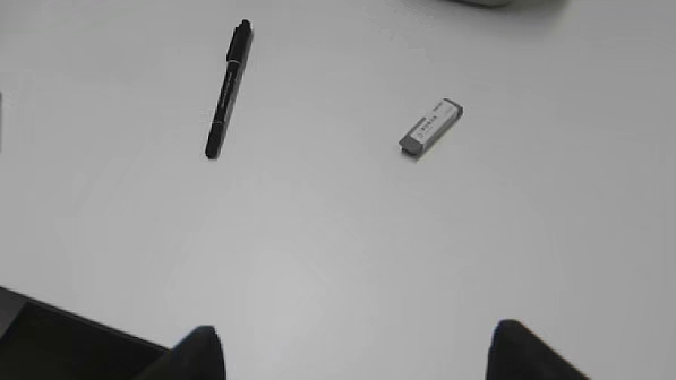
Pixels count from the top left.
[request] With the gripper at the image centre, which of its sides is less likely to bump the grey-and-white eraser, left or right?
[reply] Left.
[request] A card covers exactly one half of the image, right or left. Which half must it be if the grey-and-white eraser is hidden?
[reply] Right.
